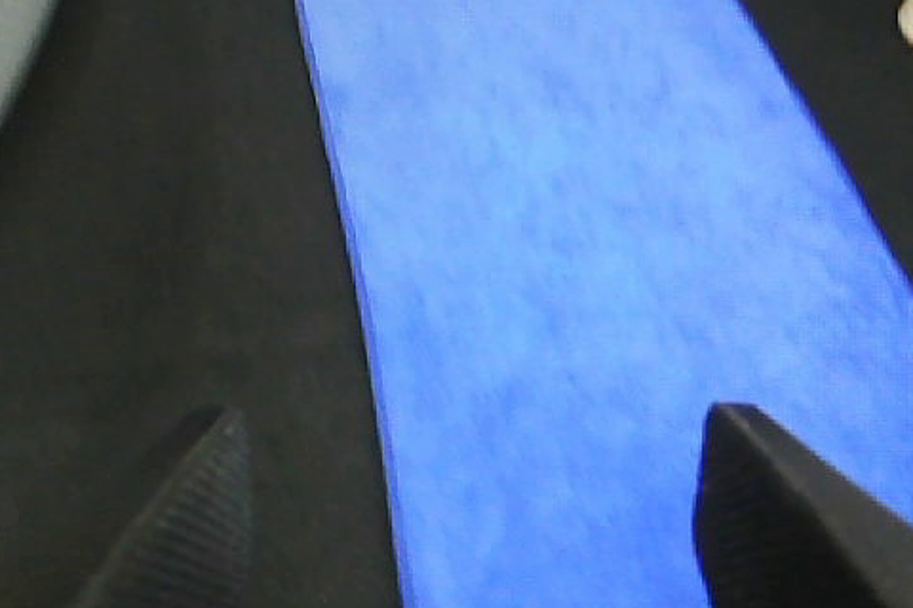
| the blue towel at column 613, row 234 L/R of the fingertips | right |
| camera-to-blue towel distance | 0.516 m |
